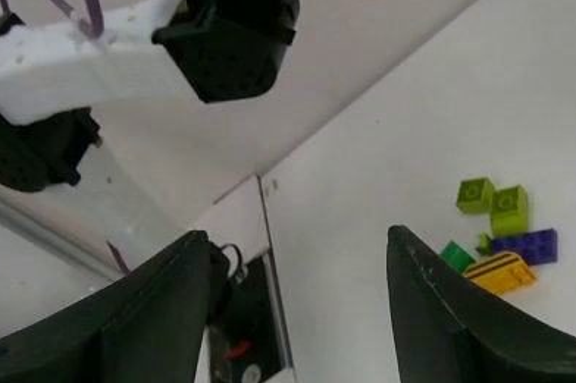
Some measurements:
Q: Suppose the image were accidentally flipped left-to-right. On which side of centre would the purple brick seen at column 537, row 247 then be, right or left?
[a] left
[b] right
A: a
Q: If the arm reached for the image centre instead of the purple brick seen at column 537, row 247, which way would it be off from the purple brick seen at column 537, row 247, right or left?
[a] right
[b] left
A: b
Q: Using clock directions with 12 straight ahead, is the lime green brick seen at column 510, row 203 nearer 9 o'clock or 3 o'clock for someone in front of the camera facing it?
[a] 9 o'clock
[b] 3 o'clock
A: a
